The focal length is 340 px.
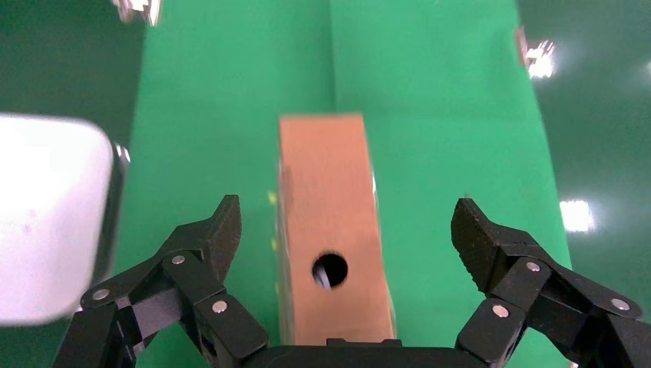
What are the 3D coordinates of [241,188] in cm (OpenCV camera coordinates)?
(-12.0, 0.2, 46.6)

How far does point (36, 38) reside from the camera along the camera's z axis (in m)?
0.518

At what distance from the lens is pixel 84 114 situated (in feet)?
1.601

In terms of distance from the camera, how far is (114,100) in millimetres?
496

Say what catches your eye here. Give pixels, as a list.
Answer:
- cardboard box (328, 221)

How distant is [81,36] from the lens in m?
0.523

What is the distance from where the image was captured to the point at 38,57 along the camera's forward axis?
0.511 m

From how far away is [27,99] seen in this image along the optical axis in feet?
1.611

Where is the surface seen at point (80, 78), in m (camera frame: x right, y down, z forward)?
(-0.376, -0.166, 0.504)

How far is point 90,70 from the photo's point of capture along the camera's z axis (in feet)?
1.669

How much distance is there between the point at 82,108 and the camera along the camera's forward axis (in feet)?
1.612
